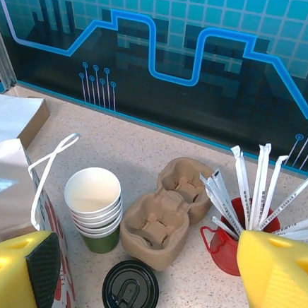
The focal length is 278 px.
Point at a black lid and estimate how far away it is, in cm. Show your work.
Location: (130, 287)
Edges: (103, 283), (157, 283)
Span in pixels = 157 - 103 = 54 px
Real span: about 8.7 cm
Depth = focal length * real span / span in pixels = 278 * 8.7 / 54 = 44.8 cm
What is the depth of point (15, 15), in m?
0.801
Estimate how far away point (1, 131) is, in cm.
69.1
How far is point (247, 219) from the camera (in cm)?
48.2
